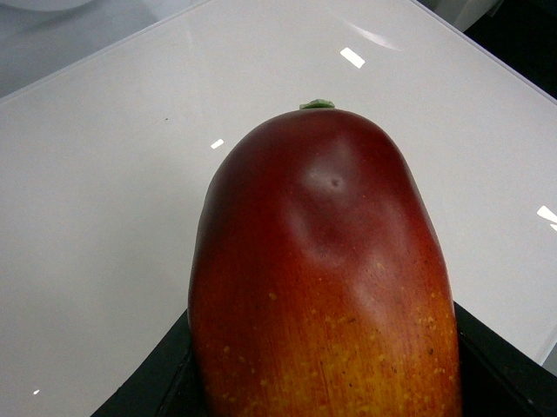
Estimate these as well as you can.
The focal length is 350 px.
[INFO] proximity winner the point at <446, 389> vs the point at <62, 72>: The point at <446, 389>
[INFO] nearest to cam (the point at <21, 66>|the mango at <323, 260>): The mango at <323, 260>
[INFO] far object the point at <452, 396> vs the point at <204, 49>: The point at <204, 49>
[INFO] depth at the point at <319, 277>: 63 mm
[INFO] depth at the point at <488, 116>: 209 mm
